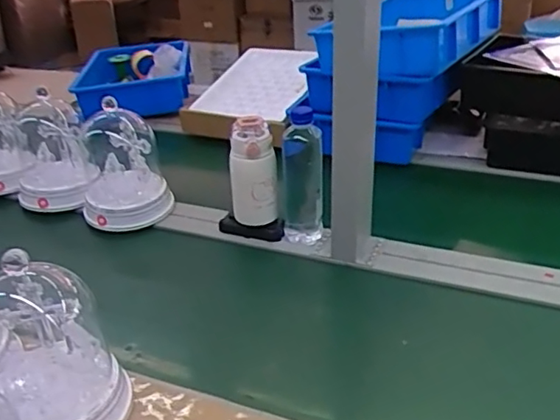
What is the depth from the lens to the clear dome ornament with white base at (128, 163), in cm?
99.4
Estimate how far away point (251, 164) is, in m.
0.868
